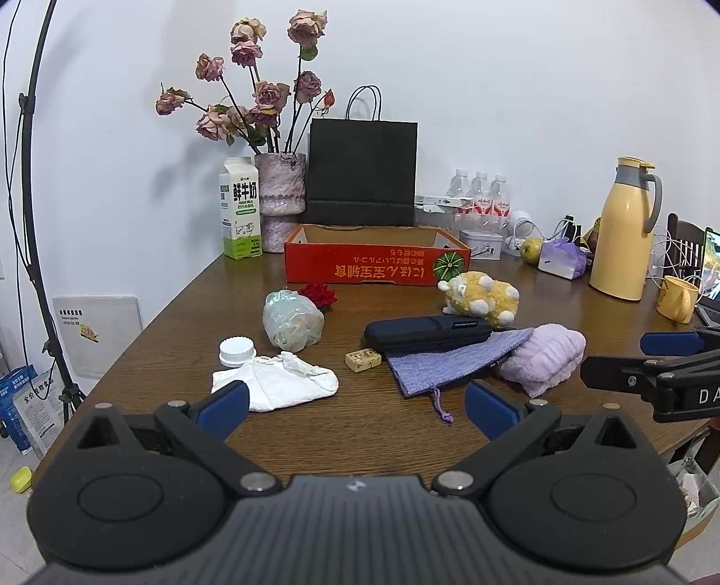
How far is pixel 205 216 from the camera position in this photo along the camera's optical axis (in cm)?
85.7

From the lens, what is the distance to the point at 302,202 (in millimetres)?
776

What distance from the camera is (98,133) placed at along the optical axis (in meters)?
0.719

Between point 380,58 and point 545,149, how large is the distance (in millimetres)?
568

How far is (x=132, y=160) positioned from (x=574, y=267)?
1228 mm

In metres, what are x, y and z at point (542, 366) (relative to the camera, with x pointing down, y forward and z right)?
(0.070, 0.283, 0.174)

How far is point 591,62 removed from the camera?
2.494 ft

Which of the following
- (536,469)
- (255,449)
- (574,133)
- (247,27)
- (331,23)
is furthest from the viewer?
(574,133)

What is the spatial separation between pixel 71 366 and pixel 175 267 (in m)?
0.700

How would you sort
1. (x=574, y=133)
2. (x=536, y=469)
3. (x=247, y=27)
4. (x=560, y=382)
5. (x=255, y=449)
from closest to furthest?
(x=536, y=469) → (x=255, y=449) → (x=560, y=382) → (x=247, y=27) → (x=574, y=133)

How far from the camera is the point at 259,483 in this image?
0.056m

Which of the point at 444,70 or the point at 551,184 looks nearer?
the point at 444,70

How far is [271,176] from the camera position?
0.727 meters

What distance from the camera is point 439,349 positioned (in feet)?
1.199

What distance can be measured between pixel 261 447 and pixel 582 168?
1.186 metres

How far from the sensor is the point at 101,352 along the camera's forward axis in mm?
941

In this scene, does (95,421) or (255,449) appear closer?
(95,421)

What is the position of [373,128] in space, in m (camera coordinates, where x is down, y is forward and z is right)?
(-0.385, 0.729, 0.031)

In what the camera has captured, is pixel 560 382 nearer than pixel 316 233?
Yes

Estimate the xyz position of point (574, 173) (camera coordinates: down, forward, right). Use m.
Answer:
(-0.398, 0.905, 0.710)

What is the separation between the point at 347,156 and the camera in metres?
0.748

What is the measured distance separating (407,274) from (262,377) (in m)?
0.358

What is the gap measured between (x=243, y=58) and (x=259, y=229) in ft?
1.289
